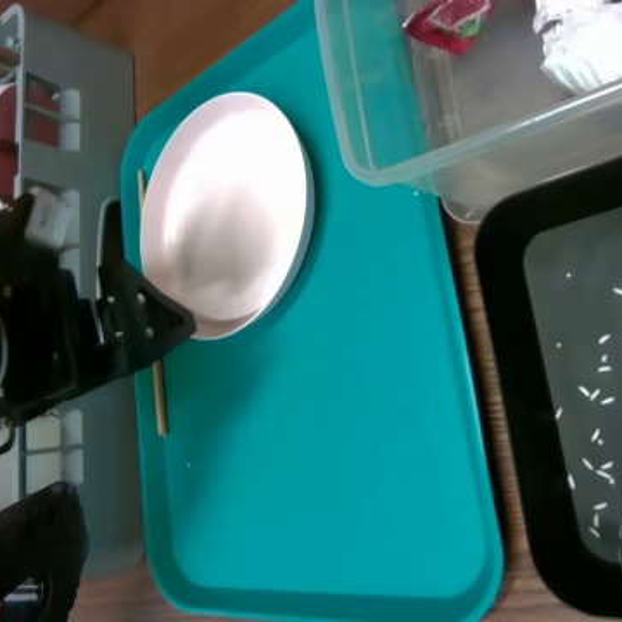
Determine if the red wrapper seen at (443, 31) is positioned left of the end effector.
no
Determine if the chopstick seen at (161, 408) is positioned left of the end effector.
yes
Distance the end effector must still advance to come level with the red wrapper seen at (443, 31)?
approx. 0.268 metres
In the gripper frame, how far must I translate up or down so I'm aligned with the red wrapper seen at (443, 31)?
0.082 metres up
fingertips to the chopstick seen at (161, 408), forward component along the tool axis only?
approx. 0.316 metres
